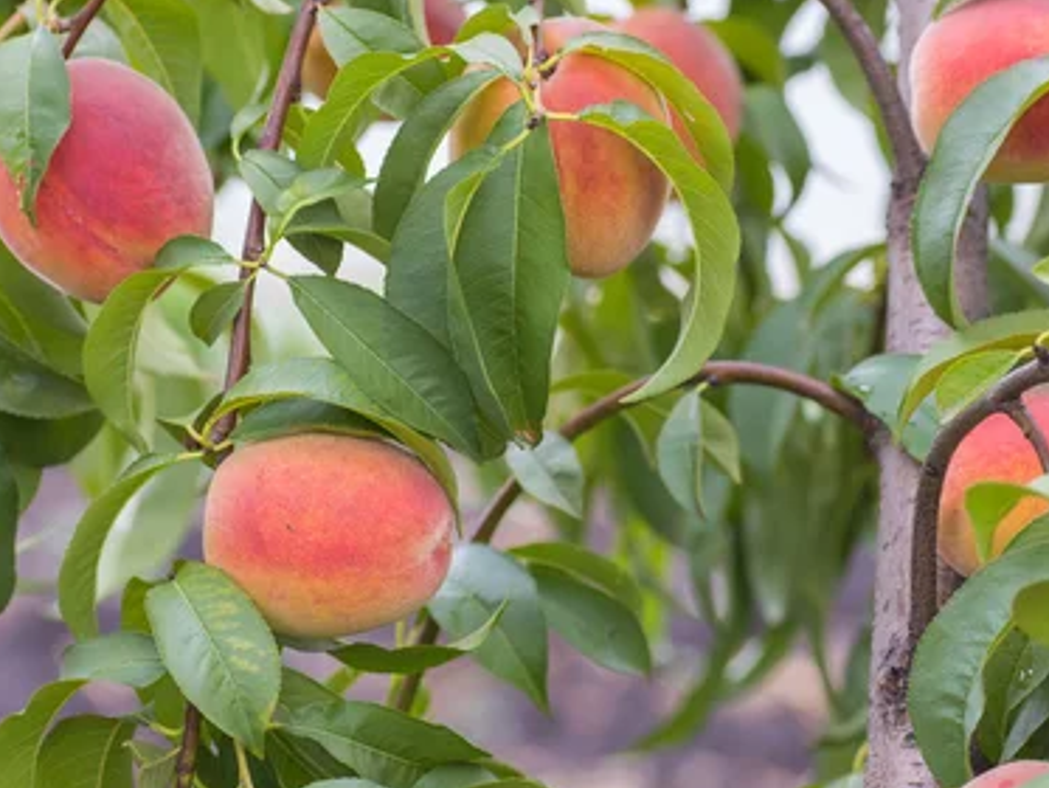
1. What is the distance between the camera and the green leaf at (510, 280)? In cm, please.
93.8
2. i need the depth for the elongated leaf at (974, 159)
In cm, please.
92.9
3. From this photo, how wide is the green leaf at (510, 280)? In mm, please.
33
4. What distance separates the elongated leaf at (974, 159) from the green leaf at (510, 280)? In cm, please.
13.5
